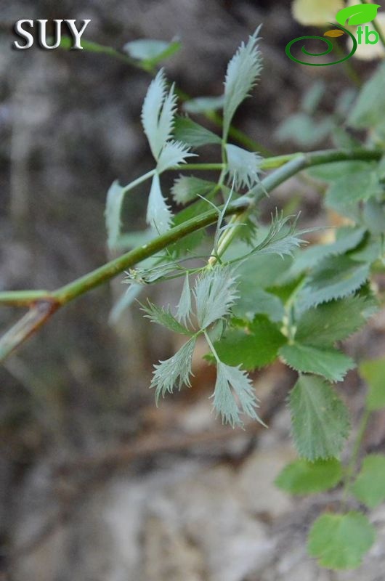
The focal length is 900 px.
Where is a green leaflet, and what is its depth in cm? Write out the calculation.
Position in the image: (240, 78)
Edge pixels: (223, 137), (259, 27)
Apparent size = sqrt((259 - 223)**2 + (137 - 27)**2) = 116 px
Real size ~ 2.9 cm
Distance = focal length * real size / apparent size = 900 * 2.9 / 116 = 22.5 cm
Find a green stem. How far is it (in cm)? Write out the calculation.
Position in the image: (355, 454)
Edge pixels: (342, 505), (367, 409)
Apparent size = sqrt((367 - 342)**2 + (505 - 409)**2) = 99 px
Real size ~ 3.1 cm
Distance = focal length * real size / apparent size = 900 * 3.1 / 99 = 28.2 cm
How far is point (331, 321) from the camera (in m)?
0.236
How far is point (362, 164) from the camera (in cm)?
27.4
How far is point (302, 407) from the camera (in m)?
0.229
